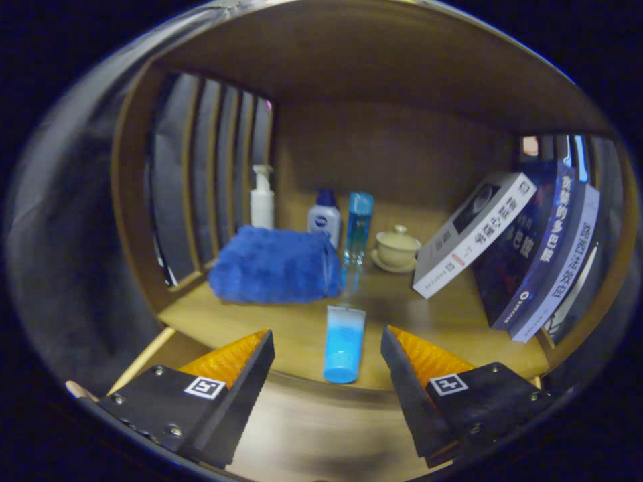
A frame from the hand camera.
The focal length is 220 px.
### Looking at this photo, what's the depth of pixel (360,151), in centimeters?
38.9 centimeters

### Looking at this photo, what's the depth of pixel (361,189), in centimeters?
41.8 centimeters

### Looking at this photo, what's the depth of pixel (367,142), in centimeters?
37.9 centimeters

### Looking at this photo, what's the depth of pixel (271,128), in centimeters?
40.2 centimeters

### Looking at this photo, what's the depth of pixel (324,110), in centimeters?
37.0 centimeters

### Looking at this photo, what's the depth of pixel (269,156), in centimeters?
42.4 centimeters

